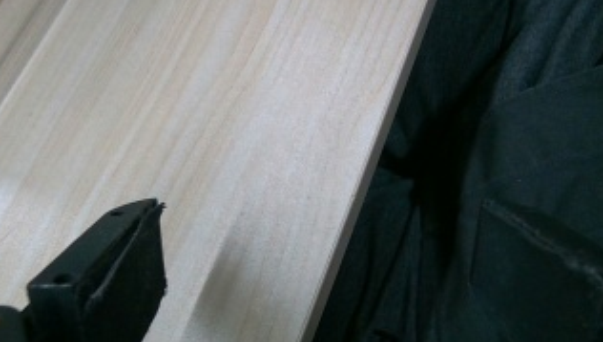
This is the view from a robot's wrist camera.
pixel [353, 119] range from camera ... 4.9 inches
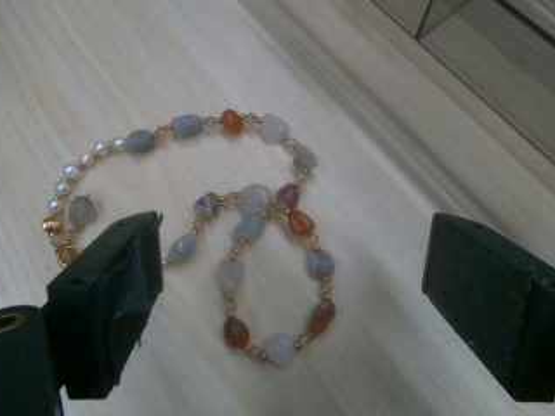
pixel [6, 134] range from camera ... 5.5 inches
